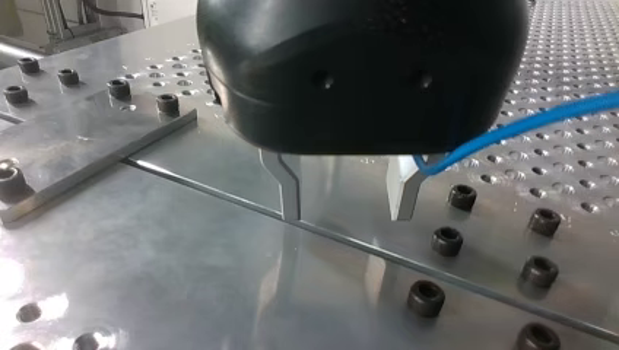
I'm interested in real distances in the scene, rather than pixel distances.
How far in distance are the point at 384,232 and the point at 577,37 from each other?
382 mm

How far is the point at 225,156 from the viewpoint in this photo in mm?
189

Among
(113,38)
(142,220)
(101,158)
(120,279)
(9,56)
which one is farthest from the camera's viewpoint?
(9,56)

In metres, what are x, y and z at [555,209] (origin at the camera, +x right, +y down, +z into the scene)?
(0.095, 0.008, 0.176)

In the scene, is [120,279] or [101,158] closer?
[120,279]

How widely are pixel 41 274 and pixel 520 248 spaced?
15.2 cm

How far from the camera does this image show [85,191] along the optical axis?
0.161m

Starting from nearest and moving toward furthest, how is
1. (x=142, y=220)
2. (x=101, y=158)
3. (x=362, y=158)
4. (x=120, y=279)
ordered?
(x=120, y=279) → (x=142, y=220) → (x=101, y=158) → (x=362, y=158)

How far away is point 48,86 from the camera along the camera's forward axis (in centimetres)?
23.5

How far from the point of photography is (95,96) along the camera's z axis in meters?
0.219

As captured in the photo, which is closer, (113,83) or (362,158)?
(362,158)

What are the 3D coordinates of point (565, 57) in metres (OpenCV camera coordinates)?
(0.203, -0.107, 0.361)

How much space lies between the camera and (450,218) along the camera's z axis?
16.6cm

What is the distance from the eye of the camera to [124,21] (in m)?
1.923

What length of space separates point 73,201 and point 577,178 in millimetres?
206

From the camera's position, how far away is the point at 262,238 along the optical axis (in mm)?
148

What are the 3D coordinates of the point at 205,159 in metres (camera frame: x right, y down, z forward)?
(-0.046, -0.012, 0.187)

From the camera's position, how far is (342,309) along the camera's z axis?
125 millimetres

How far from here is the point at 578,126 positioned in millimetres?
247

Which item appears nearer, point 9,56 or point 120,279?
point 120,279

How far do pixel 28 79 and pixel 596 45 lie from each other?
0.442 meters

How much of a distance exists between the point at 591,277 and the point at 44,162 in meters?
0.196

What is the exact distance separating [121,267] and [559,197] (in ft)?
0.551
